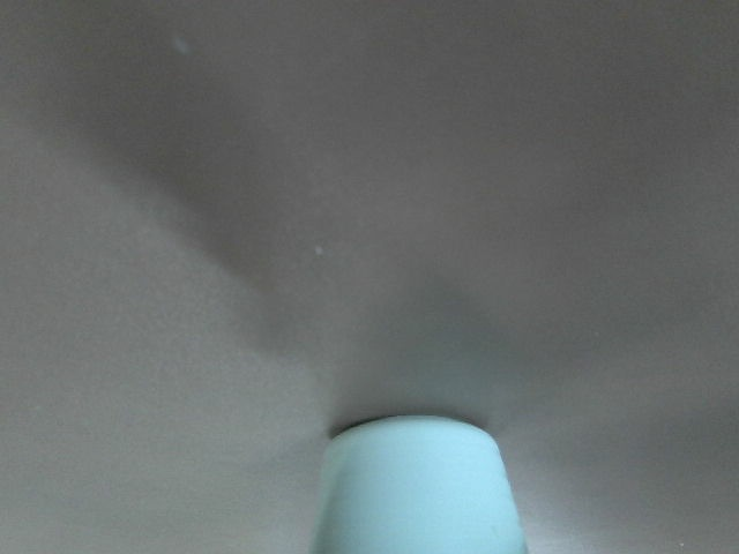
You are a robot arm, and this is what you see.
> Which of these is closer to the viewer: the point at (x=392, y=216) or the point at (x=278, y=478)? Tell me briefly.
I'd say the point at (x=392, y=216).
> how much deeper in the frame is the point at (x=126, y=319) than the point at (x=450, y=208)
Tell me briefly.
Approximately 0.028 m.
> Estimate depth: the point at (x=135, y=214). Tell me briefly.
0.086 m from the camera.
